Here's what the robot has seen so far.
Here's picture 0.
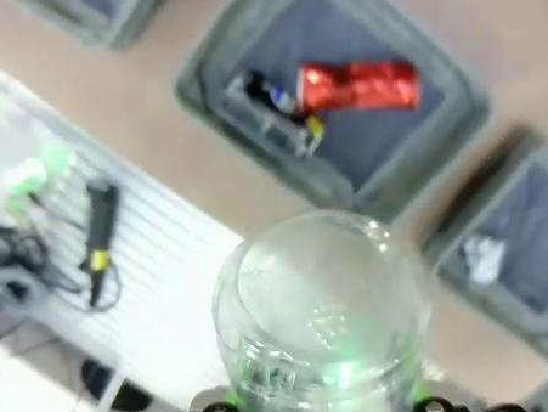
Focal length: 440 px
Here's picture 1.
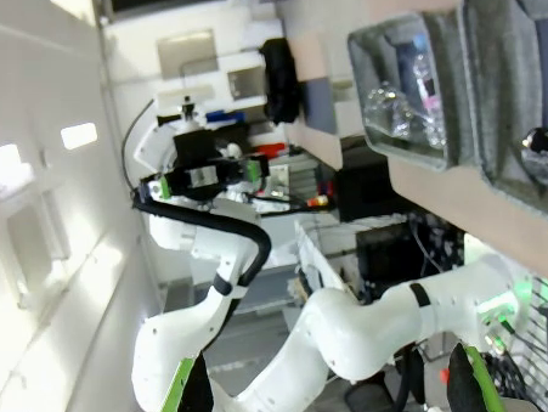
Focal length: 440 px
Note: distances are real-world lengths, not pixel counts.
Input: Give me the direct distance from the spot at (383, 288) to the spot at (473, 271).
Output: 207.7cm
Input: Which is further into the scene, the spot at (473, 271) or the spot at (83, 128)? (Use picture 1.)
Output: The spot at (83, 128)
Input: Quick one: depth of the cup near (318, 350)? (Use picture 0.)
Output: 9.5cm
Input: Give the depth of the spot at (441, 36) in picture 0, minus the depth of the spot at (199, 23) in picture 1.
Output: -517.4cm
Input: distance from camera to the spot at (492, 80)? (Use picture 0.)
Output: 47.4cm
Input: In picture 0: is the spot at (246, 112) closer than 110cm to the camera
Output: Yes
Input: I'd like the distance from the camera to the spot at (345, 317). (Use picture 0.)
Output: 10.0cm
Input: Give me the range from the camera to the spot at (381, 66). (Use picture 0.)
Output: 45.2cm
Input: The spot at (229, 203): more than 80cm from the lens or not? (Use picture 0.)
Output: No
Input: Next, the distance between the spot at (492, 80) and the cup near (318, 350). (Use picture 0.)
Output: 48.8cm
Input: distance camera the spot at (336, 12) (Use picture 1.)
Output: 353.3cm
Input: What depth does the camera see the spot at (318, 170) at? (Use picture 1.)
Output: 215.0cm
